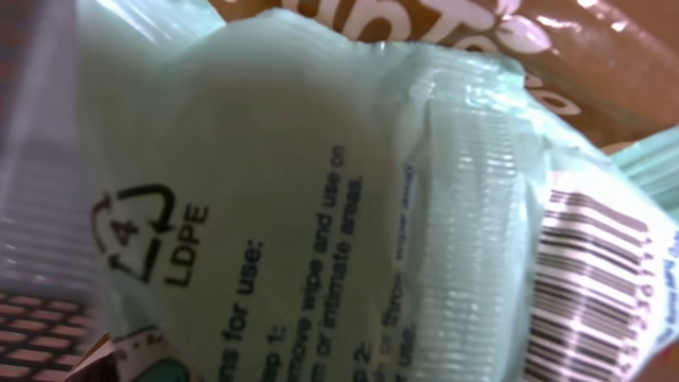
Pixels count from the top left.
Measured in 3D, the distance from the point at x=17, y=181 to the point at x=24, y=53 is 146 mm.
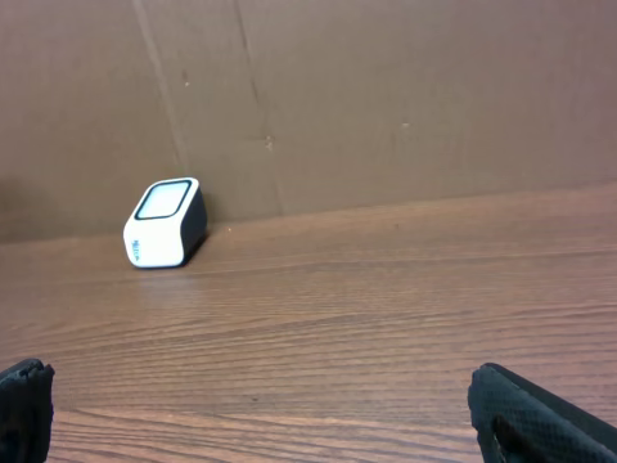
Measured in 3D, the distance from the point at x=351, y=279 to the point at x=476, y=286 is 125 mm.
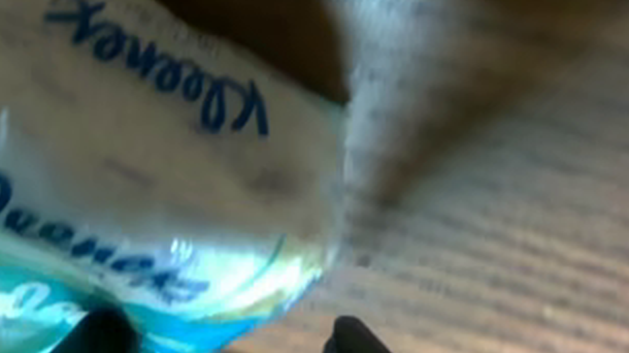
Measured in 3D, the distance from the point at x=89, y=48 to the point at x=440, y=83 is 39 mm.
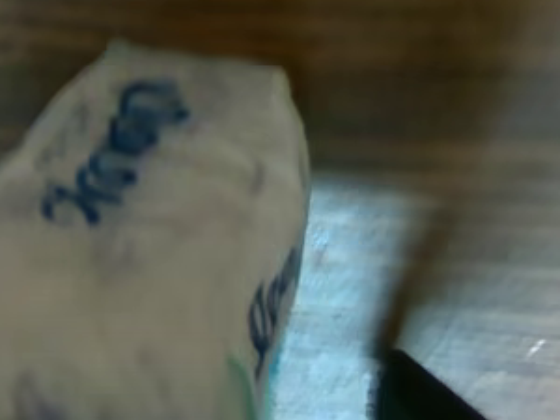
Measured in 3D, the distance from the point at x=542, y=148 to the point at x=370, y=140 is 21 mm.
